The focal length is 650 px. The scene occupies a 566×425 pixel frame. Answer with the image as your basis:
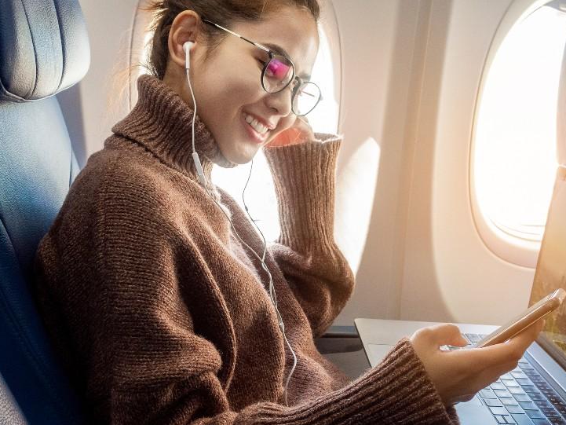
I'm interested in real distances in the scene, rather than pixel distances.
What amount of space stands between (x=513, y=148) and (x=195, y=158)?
1.19 m

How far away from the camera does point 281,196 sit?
1.49 m

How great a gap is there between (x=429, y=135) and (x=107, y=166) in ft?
3.69

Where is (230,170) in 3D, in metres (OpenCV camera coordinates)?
(-0.15, -0.12, 1.88)

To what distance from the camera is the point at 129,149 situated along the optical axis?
109cm

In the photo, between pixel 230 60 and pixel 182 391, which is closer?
pixel 182 391

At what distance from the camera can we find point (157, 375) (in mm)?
865

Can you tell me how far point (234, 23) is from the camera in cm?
118

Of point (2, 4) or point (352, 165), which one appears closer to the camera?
point (2, 4)

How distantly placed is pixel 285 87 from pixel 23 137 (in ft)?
1.48

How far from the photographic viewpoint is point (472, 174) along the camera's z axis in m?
1.89

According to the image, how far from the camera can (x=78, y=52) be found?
1168mm

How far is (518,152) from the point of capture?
197 cm

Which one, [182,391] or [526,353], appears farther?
[526,353]

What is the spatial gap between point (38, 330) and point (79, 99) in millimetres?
970

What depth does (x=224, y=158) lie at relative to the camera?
1.24 metres

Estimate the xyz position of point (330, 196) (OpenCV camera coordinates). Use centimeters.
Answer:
(11, -4, 150)

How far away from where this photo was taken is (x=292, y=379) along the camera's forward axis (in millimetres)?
1221

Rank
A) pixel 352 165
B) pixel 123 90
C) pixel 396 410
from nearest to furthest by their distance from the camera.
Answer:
pixel 396 410, pixel 123 90, pixel 352 165

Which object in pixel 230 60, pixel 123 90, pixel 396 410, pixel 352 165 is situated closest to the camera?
pixel 396 410

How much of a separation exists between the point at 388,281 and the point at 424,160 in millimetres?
397

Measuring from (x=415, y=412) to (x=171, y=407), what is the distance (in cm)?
33

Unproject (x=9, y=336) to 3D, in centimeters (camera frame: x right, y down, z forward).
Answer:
(-38, 17, 91)
